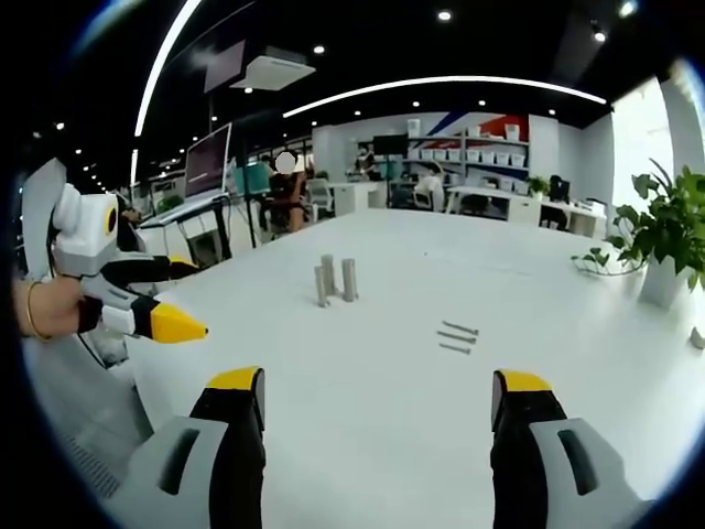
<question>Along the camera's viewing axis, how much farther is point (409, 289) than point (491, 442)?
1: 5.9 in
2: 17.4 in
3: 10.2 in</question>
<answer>3</answer>
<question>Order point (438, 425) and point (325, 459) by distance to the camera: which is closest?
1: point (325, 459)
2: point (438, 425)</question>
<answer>1</answer>
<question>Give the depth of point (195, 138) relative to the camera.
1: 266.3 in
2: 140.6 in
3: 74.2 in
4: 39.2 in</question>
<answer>2</answer>
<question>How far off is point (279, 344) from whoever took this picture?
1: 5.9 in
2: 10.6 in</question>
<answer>2</answer>
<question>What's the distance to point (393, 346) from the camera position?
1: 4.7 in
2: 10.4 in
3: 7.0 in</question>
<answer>2</answer>
